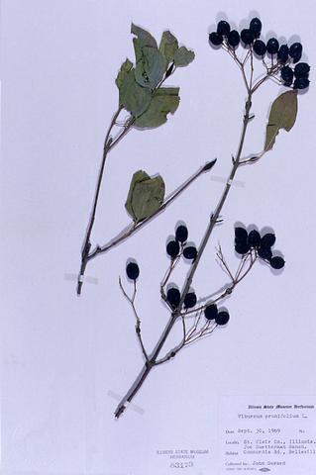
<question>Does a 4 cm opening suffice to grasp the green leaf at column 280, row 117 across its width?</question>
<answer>yep</answer>
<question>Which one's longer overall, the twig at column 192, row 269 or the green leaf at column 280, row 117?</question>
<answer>The twig is physically larger.</answer>
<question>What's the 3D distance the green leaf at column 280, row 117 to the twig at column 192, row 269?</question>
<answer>About 14.5 cm apart.</answer>
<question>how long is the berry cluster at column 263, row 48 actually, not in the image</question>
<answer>About 8.5 cm.</answer>
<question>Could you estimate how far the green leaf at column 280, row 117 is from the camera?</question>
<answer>Roughly 66.4 cm.</answer>
